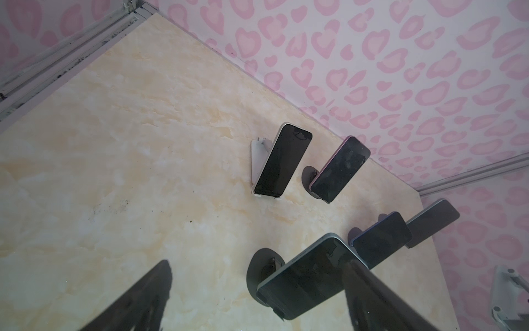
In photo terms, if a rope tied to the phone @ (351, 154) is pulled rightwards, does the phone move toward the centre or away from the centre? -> away from the centre
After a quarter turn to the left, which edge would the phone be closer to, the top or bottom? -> top
